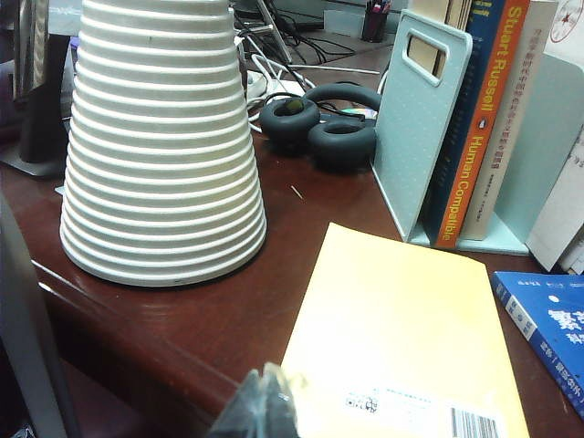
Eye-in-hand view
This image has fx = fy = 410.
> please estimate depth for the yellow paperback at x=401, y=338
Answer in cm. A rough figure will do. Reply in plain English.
The camera sees the yellow paperback at x=401, y=338 at a depth of 27 cm.
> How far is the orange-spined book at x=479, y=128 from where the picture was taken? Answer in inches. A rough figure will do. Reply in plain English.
From where the picture was taken, the orange-spined book at x=479, y=128 is about 13 in away.
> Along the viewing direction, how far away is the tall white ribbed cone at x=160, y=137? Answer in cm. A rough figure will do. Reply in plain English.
The range from the camera to the tall white ribbed cone at x=160, y=137 is 27 cm.
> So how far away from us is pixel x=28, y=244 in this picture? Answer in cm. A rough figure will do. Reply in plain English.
In this image, the depth of pixel x=28, y=244 is roughly 33 cm.
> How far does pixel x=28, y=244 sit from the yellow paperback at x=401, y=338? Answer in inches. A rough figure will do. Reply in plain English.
A string stretched from the yellow paperback at x=401, y=338 to pixel x=28, y=244 would measure 12 in.
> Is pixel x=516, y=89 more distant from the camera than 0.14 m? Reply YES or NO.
YES
